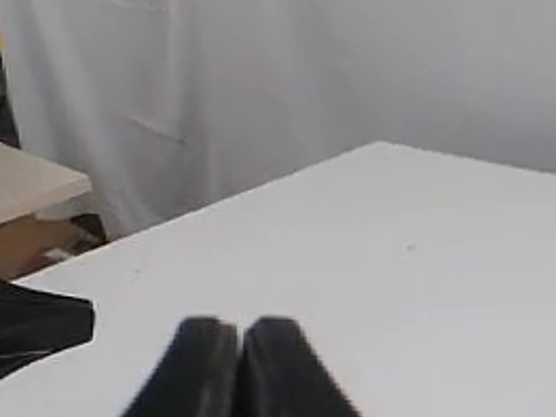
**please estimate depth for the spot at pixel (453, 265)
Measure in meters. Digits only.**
0.93

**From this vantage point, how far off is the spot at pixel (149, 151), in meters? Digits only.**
2.22

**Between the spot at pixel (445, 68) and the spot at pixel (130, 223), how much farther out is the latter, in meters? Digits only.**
1.11

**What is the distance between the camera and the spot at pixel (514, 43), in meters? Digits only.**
1.19

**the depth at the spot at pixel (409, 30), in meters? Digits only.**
1.33

